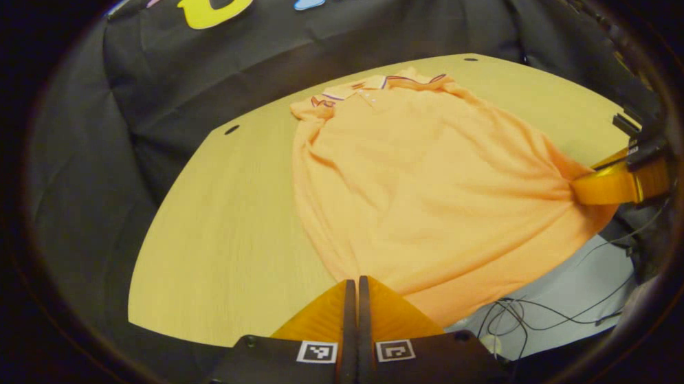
1. How far into the scene is the spot at pixel (404,164), counting from the camera in inches? Just the number.
10
2. What's the depth of the spot at pixel (329,325) in this frame in inches? Just the number.
3
3. If I'm looking through this camera, how far away is the spot at pixel (346,130) in inches? Just the number.
14
4. Between the spot at pixel (329,325) and the spot at pixel (473,196), how far is it in inches? Just the number.
7
5. For my depth test, please say which of the spot at pixel (473,196) and the spot at pixel (168,181) is the farther object.
spot at pixel (168,181)
